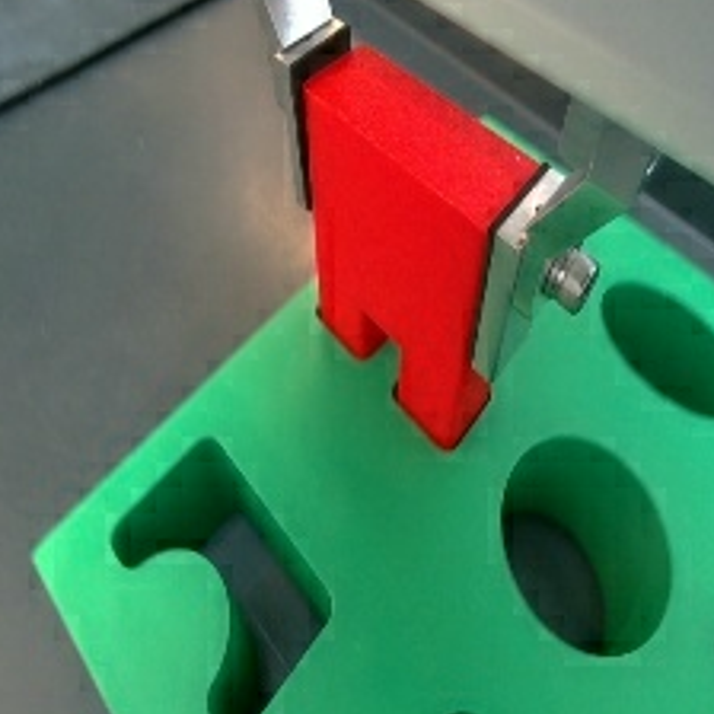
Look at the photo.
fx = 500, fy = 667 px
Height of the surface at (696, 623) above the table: 49 mm
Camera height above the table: 193 mm
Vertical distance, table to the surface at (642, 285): 46 mm
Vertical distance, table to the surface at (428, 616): 49 mm
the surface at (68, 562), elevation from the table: 49 mm
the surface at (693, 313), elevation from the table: 45 mm
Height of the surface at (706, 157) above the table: 152 mm
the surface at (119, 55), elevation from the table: 0 mm
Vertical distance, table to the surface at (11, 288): 0 mm
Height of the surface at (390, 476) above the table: 48 mm
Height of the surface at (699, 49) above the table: 161 mm
